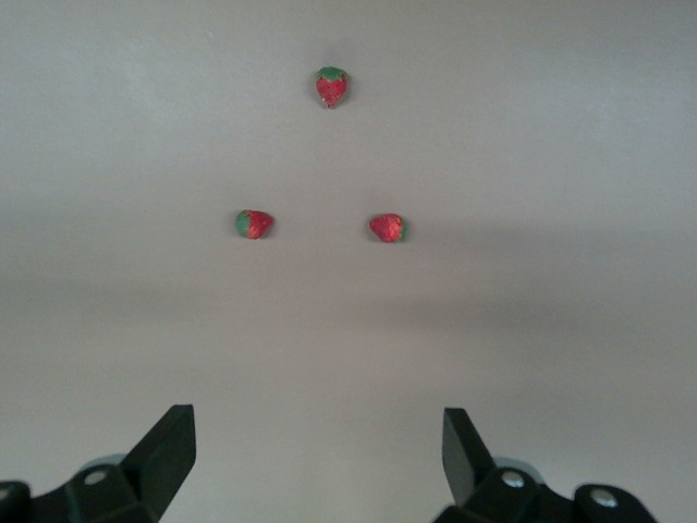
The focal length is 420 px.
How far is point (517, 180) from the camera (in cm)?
45.5
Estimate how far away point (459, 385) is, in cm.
52.1
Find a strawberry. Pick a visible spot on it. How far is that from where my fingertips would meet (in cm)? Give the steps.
Where the fingertips would meet: pixel (323, 416), depth ~ 16.4 cm
Strawberry: pixel (332, 81), depth ~ 40.4 cm
Ahead = object depth - fingertip depth = 40.4 - 16.4 = 24.0 cm
Right of the fingertips ~ -0.7 cm
Down from the fingertips ~ -23.5 cm
Distance = sqrt(ahead**2 + right**2 + down**2) = sqrt(24.0**2 + (-0.7)**2 + (-23.5)**2) = 33.6 cm
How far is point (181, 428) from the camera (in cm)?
13.8
